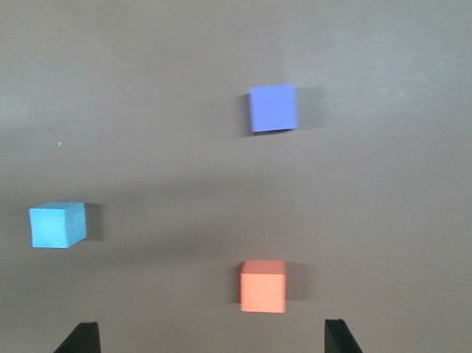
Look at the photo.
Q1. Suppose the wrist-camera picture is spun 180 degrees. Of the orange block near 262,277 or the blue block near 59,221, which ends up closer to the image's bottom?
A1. the blue block

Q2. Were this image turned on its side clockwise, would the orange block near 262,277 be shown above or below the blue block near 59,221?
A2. below

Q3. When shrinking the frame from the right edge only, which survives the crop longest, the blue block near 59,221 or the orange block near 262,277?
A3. the blue block

